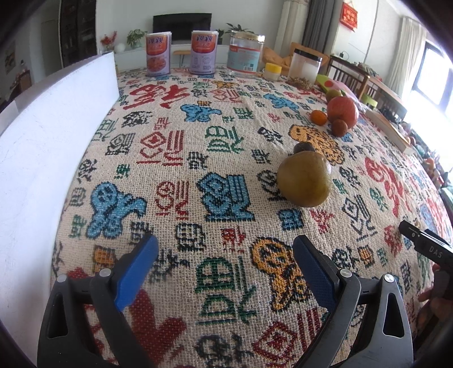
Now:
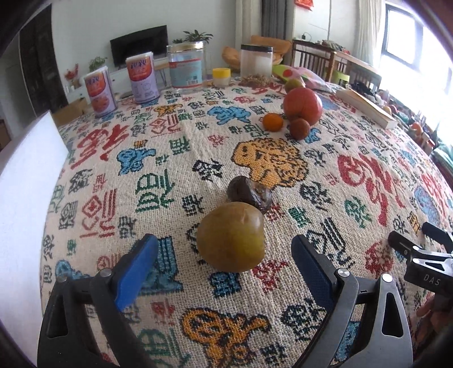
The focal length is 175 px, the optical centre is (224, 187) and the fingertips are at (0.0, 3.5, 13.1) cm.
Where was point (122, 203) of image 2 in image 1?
[191, 142]
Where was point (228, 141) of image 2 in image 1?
[284, 121]
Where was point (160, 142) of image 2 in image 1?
[225, 107]
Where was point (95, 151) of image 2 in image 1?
[153, 99]
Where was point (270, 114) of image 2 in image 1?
[318, 110]
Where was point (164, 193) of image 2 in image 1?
[234, 143]
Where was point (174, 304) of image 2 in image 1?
[245, 232]
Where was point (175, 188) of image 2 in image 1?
[244, 141]
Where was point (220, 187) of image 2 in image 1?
[283, 149]
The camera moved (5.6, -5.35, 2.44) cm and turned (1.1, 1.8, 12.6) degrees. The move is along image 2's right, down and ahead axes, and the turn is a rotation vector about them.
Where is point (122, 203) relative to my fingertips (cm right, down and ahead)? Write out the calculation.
In image 1: (191, 142)
Lens distortion: too large to triangulate
Depth ~ 16.3 cm
Right of the camera ~ -10.8 cm
Down from the camera ~ 1.7 cm
Offset = (right, down, depth) - fingertips = (-10.8, 1.7, 16.3) - (0.0, 3.5, 13.1) = (-10.8, -1.8, 3.2) cm
If I closed now, would that point be between the fingertips? no
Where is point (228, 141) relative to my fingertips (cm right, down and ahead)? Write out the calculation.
In image 1: (284, 121)
Lens distortion: too large to triangulate
Depth ~ 22.8 cm
Right of the camera ~ 0.5 cm
Down from the camera ~ -6.2 cm
Offset = (right, down, depth) - fingertips = (0.5, -6.2, 22.8) - (0.0, 3.5, 13.1) = (0.5, -9.7, 9.7) cm
If I closed now, would that point be between the fingertips? no
